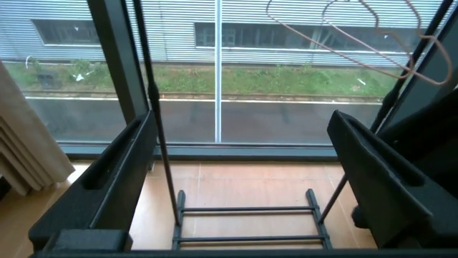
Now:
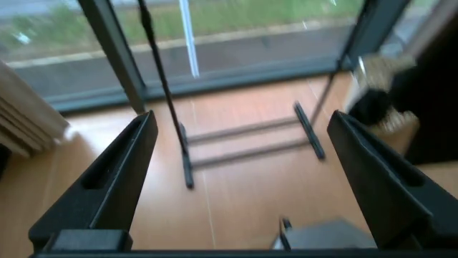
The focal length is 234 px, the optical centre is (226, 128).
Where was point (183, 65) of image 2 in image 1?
[209, 125]
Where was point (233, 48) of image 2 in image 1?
[259, 116]
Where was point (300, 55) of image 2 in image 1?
[325, 132]
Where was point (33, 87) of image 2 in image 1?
[72, 123]
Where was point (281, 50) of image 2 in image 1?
[306, 125]
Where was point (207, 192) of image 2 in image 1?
out of view
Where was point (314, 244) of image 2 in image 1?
out of view
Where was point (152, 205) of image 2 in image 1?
out of view
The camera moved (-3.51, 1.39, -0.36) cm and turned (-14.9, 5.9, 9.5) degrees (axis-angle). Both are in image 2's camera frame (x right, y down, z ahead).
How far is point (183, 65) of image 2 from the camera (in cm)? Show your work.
Same point in image 1: (209, 125)
Lens distortion: small
Corrected for the turn = (209, 125) rotated by (14.9, -5.9, -9.5) degrees = (178, 67)
Disparity in x = 178 - 183 = -5 px, too small to triangulate
Depth ≈ 152.1 cm
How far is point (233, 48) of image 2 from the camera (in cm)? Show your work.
Same point in image 1: (259, 116)
Lens distortion: small
Corrected for the turn = (259, 116) rotated by (14.9, -5.9, -9.5) degrees = (228, 50)
Disparity in x = 228 - 233 = -5 px, too small to triangulate
Depth ≈ 149.0 cm
